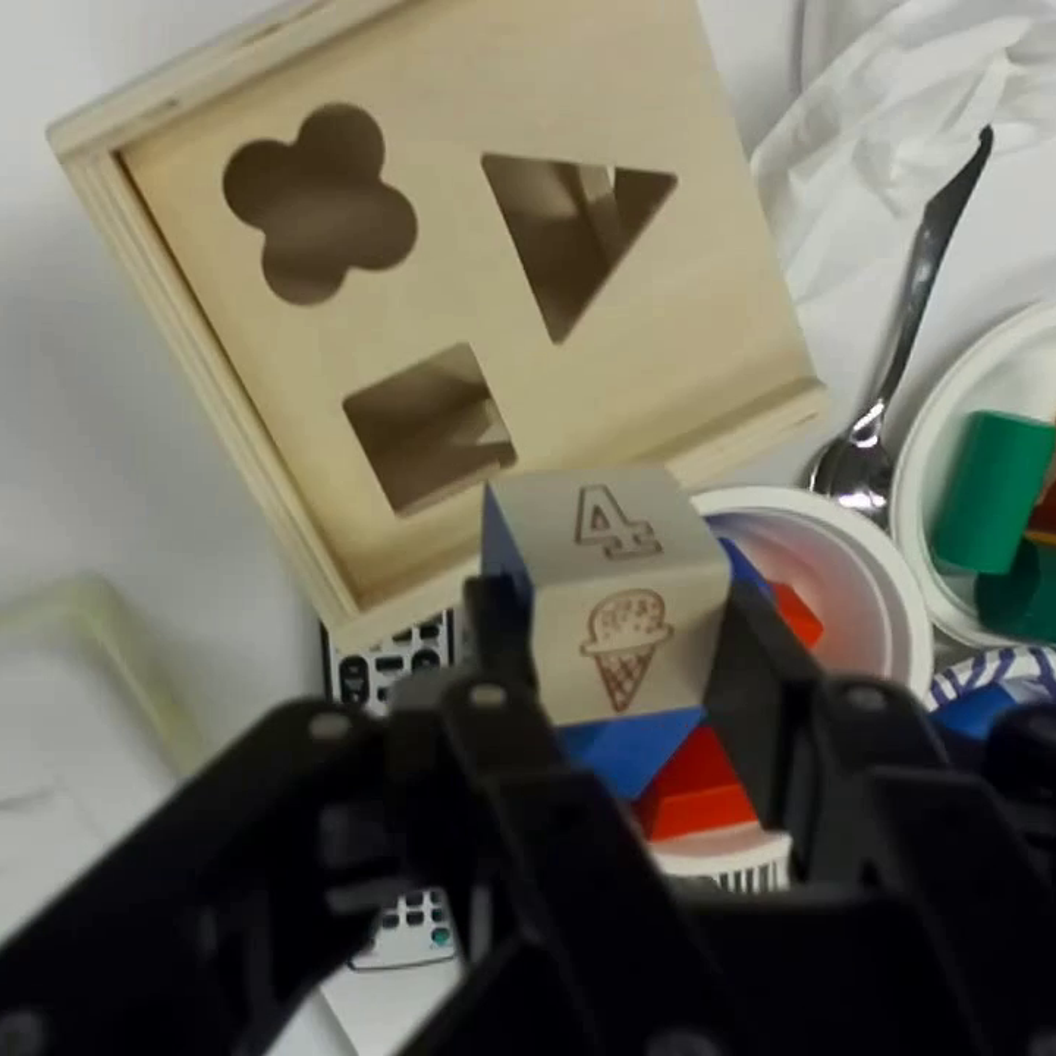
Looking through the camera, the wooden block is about 15.8 cm away.
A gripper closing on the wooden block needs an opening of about 3.0 cm.
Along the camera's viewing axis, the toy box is 26.5 cm out.
